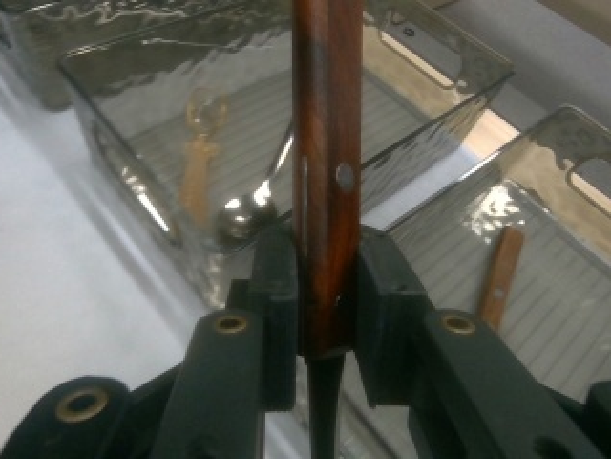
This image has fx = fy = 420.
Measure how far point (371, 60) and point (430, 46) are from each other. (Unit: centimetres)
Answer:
~6.2 centimetres.
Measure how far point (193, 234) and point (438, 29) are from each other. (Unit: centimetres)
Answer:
~26.0 centimetres.
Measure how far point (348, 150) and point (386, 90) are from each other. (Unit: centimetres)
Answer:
~32.6 centimetres.
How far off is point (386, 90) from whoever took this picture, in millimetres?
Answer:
~378 millimetres.
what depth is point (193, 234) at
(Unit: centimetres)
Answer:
~18.1 centimetres.
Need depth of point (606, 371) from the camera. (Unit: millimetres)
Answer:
~270 millimetres.
